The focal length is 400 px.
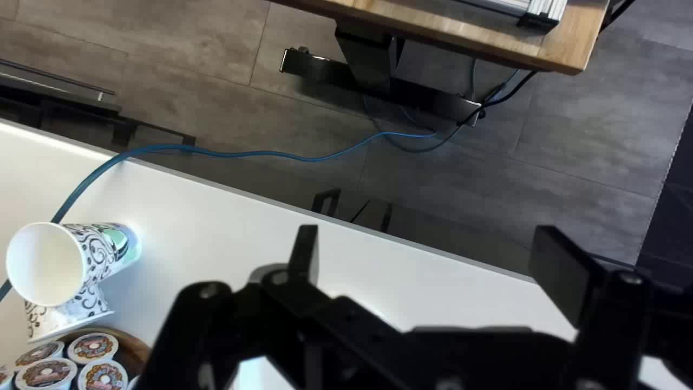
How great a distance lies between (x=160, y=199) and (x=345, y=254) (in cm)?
24.8

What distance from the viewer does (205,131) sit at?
1.48m

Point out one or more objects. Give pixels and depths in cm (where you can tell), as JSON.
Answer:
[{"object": "upright cup", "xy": [106, 249], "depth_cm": 44.6}, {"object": "cable", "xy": [83, 185]}]

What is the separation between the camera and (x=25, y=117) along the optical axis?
1.34m

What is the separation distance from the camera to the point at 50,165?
0.52m

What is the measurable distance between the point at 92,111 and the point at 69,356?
1.25 metres

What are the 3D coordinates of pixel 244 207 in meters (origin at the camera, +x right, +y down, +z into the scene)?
(-0.130, 0.014, 0.497)

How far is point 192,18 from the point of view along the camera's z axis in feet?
4.78

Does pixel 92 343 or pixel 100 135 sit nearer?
pixel 92 343

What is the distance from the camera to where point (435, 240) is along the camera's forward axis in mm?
1428

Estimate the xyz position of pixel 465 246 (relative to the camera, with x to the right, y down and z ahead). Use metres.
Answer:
(0.415, 0.177, 1.417)

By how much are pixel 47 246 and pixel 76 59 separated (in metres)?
1.43

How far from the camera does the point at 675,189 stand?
1.33 metres

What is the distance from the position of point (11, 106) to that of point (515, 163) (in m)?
1.72

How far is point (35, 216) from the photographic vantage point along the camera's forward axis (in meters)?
0.53

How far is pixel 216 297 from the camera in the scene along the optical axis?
10.5cm

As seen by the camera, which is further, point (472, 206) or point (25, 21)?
point (25, 21)
